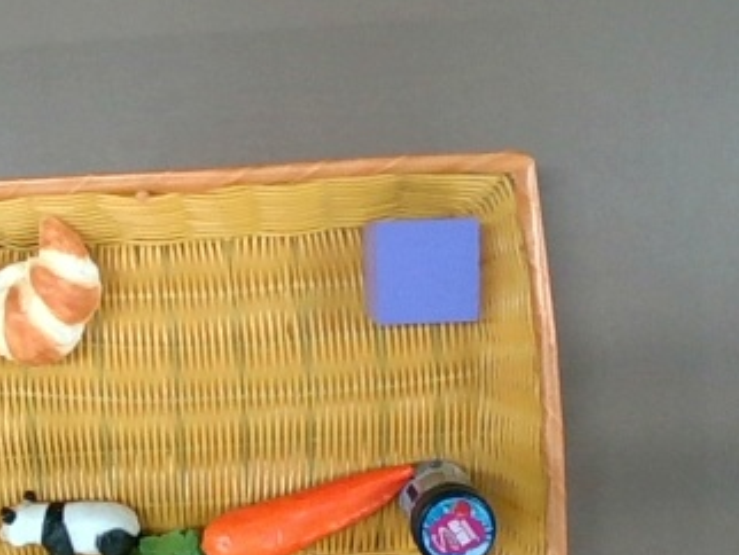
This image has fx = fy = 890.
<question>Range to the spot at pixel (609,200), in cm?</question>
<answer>60.3</answer>
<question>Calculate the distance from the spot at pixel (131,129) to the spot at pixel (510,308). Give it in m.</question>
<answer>0.267</answer>
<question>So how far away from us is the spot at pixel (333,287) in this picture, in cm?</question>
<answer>58.1</answer>
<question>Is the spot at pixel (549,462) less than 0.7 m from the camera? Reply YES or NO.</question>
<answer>YES</answer>
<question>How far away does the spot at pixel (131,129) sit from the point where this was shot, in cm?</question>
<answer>57.4</answer>
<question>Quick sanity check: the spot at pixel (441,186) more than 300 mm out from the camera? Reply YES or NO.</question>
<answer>YES</answer>
